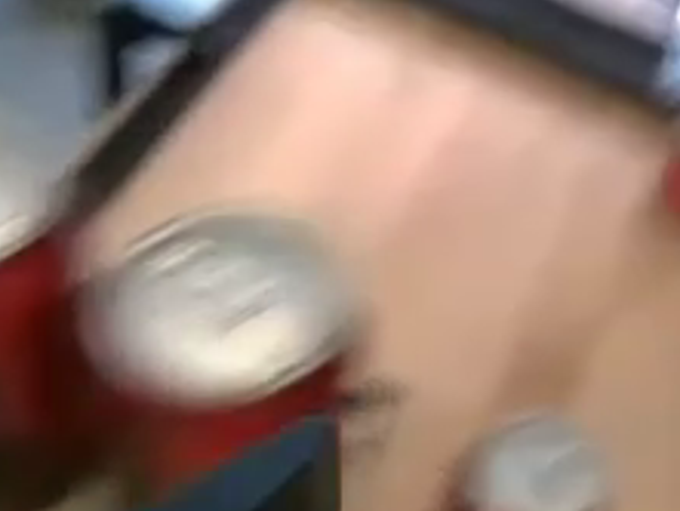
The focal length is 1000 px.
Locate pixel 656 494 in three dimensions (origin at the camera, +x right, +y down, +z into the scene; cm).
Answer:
(17.2, 13.0, 51.9)

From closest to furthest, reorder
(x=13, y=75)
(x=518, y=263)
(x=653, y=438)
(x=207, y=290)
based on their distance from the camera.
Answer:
(x=207, y=290) < (x=653, y=438) < (x=518, y=263) < (x=13, y=75)

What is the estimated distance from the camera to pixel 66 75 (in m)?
1.861

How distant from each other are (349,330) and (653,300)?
0.413 metres

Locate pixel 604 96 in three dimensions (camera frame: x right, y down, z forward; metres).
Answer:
(0.197, -0.118, 0.722)

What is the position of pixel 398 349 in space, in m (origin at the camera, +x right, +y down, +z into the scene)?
(0.034, 0.052, 0.559)

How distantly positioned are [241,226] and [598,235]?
0.426 meters

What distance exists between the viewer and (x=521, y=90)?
2.343ft

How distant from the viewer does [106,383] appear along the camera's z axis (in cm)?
23.8

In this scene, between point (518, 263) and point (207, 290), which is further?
point (518, 263)

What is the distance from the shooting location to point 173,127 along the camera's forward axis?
0.641 metres

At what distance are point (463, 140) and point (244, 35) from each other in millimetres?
165

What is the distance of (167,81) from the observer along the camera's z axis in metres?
0.649

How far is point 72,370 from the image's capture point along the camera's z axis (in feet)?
0.911

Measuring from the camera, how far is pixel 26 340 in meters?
0.252

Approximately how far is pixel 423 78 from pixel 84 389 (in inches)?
18.34

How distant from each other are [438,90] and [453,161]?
68 mm

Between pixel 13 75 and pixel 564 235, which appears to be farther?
pixel 13 75

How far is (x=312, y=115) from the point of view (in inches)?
26.27

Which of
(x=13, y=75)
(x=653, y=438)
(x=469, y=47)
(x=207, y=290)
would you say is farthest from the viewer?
(x=13, y=75)

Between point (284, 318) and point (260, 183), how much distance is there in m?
0.392

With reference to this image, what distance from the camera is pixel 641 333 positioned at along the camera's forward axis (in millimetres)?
588
